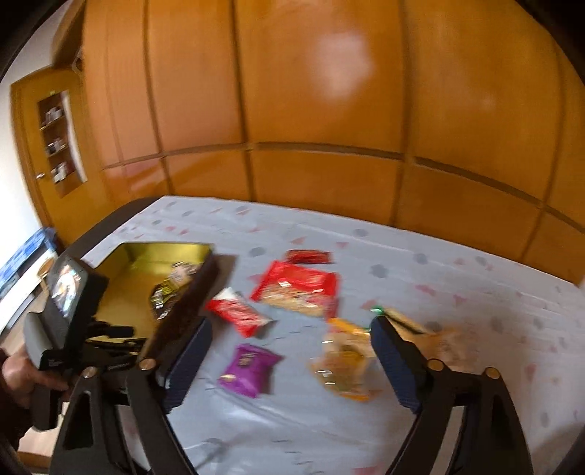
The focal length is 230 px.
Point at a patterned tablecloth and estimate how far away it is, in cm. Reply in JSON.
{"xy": [475, 277], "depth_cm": 32.5}
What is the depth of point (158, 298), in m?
0.307
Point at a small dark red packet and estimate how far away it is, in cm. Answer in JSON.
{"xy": [309, 256], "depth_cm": 37.7}
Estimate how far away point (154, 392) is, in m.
0.061
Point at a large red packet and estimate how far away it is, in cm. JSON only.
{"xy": [296, 288], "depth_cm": 32.0}
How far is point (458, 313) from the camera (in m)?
0.274
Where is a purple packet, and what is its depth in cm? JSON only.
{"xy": [248, 369], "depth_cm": 21.5}
